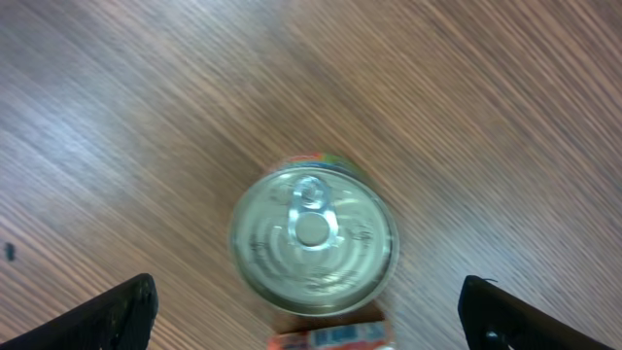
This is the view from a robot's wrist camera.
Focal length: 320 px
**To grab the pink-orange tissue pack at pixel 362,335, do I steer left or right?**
Right.

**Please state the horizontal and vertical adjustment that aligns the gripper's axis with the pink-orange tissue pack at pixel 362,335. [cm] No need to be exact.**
Right 3 centimeters and down 9 centimeters.

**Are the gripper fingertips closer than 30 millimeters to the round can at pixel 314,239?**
No.

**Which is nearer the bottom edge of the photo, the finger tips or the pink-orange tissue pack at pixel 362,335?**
The pink-orange tissue pack at pixel 362,335.

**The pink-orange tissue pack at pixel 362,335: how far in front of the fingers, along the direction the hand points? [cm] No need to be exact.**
~5 centimeters.

